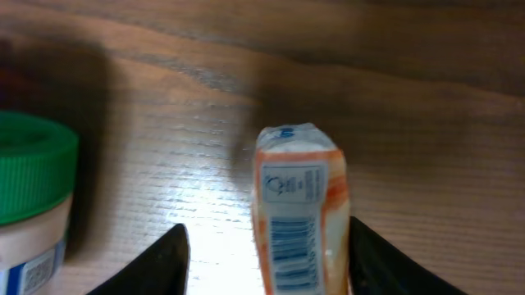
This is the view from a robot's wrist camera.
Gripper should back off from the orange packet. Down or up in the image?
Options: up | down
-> down
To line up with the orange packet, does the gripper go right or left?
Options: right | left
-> right
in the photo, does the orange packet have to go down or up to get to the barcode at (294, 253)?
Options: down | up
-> down
